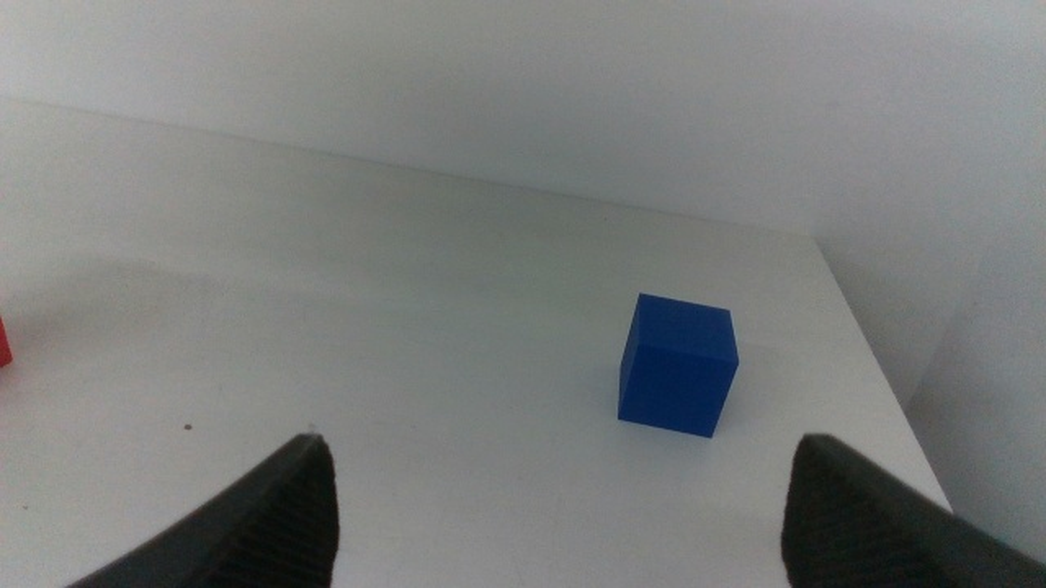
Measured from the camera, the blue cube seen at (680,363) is 0.359 metres away.
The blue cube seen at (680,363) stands 0.052 metres high.
